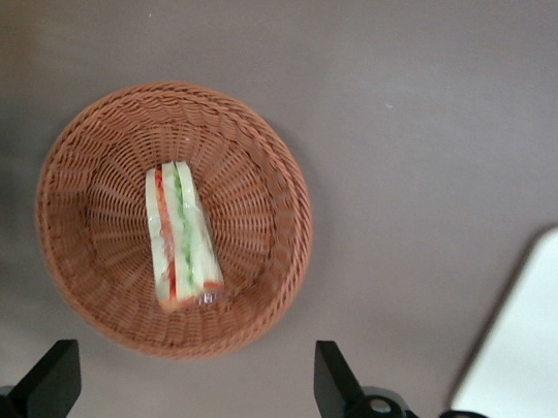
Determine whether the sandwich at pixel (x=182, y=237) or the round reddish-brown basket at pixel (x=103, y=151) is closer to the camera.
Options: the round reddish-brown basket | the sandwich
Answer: the sandwich
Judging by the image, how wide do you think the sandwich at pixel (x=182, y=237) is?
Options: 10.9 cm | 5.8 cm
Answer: 5.8 cm
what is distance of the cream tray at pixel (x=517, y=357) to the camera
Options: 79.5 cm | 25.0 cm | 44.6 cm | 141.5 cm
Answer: 44.6 cm
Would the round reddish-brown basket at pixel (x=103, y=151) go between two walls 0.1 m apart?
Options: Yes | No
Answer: No
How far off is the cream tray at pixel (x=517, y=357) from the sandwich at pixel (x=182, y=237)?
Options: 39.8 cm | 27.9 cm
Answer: 39.8 cm
